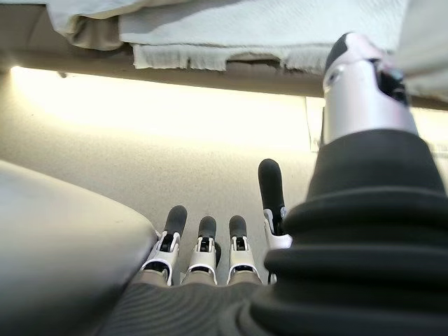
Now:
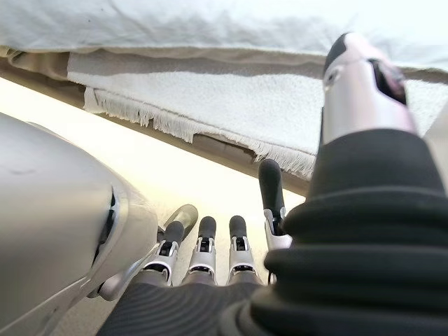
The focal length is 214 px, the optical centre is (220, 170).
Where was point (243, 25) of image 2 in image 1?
out of view
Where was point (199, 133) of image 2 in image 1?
[229, 58]
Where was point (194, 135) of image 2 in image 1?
[226, 62]
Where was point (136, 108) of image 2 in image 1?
[176, 51]
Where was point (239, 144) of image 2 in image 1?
[264, 57]
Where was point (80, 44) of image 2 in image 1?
[133, 1]
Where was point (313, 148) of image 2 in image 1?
[322, 40]
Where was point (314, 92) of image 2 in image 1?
out of view
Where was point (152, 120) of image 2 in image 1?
[189, 60]
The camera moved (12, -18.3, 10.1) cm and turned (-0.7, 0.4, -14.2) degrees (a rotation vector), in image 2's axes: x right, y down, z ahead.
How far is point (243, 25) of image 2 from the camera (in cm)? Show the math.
Match in image 1: out of view, so can't triangulate
Estimated depth ≈ 27.8 cm
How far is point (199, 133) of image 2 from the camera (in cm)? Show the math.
Match in image 1: (229, 58)
Lens distortion: small
Corrected for the turn = (229, 58) rotated by (0.7, -0.4, 14.2) degrees = (255, 60)
Shift in y = 60 − 133 = -73 px
Pixels from centre = 60 − 170 = -110 px
Depth = (focal length × move down − pixels from centre × move ahead) ÷ shift = (214 × (-18.3) − (-110) × 10.1) ÷ (-73) = (-3916.2 − (-1111)) ÷ (-73) = -2805.2 ÷ (-73) = 38.4 cm
